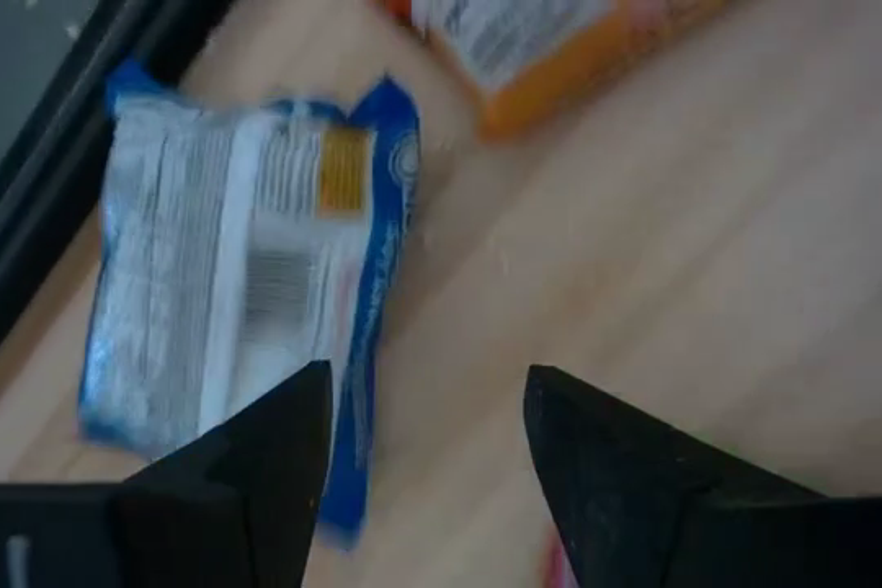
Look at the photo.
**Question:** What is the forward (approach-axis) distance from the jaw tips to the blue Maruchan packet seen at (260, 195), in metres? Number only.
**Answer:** 0.042

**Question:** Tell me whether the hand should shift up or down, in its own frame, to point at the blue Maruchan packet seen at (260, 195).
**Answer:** up

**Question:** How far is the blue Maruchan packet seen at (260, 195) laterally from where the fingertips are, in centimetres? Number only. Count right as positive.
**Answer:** -4.4

